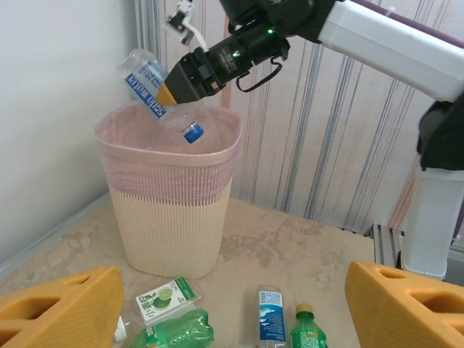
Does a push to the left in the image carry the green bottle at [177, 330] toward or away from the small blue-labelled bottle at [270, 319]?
away from
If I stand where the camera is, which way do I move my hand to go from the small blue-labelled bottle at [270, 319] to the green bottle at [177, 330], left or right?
left
